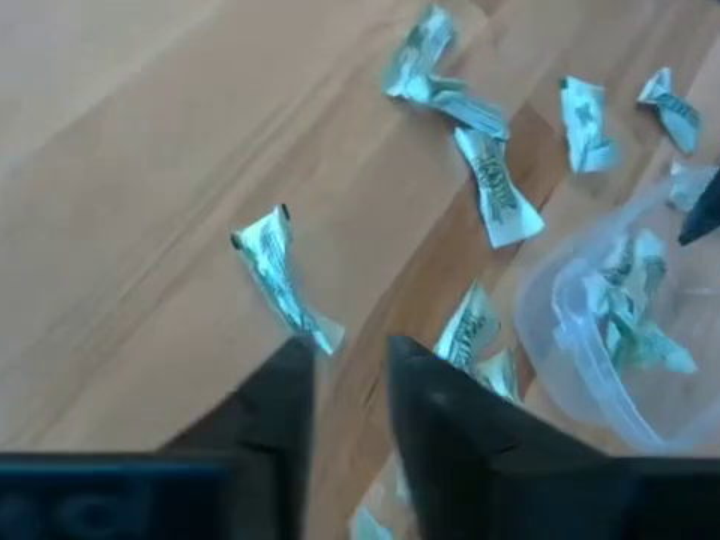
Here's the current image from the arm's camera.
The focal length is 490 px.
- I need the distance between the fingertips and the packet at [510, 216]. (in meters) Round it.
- 0.16m.
